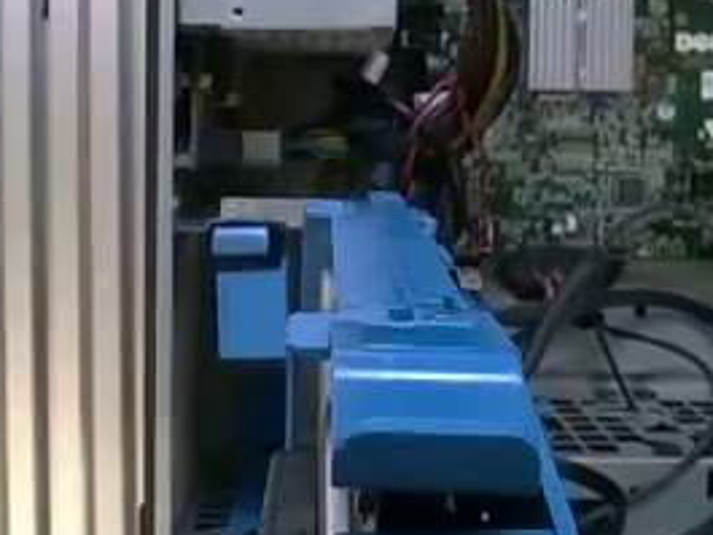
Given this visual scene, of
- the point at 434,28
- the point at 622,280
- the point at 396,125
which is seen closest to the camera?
the point at 396,125

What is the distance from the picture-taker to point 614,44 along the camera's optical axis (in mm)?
444

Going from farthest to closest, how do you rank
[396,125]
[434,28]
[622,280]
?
1. [622,280]
2. [434,28]
3. [396,125]

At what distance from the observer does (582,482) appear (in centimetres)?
38.8

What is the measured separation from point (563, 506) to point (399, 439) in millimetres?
20

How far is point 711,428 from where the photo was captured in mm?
397

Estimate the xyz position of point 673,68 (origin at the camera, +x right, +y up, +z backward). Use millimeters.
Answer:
(134, 85, -452)

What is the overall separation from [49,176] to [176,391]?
15.4 cm

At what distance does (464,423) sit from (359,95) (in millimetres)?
317

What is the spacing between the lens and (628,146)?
17.94 inches

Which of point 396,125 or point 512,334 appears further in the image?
point 512,334

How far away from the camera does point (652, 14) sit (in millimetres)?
448

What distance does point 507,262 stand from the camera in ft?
1.509

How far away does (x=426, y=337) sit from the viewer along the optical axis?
123 mm

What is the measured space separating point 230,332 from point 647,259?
0.726 feet

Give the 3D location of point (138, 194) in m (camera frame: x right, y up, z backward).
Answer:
(-0.096, 0.032, -0.468)

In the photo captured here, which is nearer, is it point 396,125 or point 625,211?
point 396,125

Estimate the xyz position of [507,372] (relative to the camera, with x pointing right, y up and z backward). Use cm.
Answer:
(1.6, -1.1, -11.3)

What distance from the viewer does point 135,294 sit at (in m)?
0.474

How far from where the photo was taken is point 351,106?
0.416 metres

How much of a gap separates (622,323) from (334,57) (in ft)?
0.577

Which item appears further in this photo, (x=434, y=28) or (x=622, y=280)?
(x=622, y=280)

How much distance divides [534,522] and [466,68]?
0.300m
